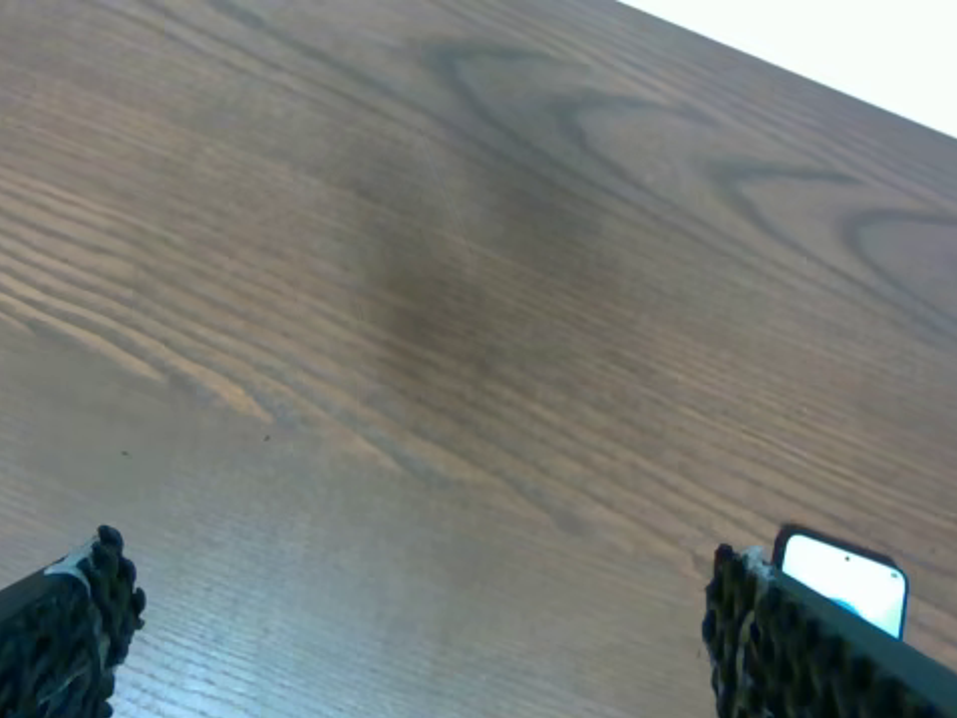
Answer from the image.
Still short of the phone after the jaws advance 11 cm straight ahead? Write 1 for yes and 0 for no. 1
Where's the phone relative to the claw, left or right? The side of the gripper that the phone is on is the right.
